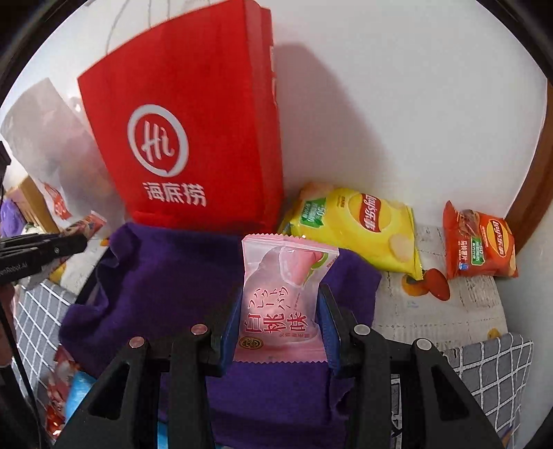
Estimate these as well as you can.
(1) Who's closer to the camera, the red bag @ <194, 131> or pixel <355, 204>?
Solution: red bag @ <194, 131>
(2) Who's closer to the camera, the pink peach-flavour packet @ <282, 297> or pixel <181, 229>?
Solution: pink peach-flavour packet @ <282, 297>
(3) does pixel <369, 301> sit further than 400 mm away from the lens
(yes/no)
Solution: No.
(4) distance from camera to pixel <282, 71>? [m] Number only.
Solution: 0.199
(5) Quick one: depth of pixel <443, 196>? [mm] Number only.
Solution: 267
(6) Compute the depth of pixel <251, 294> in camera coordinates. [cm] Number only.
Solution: 10.6
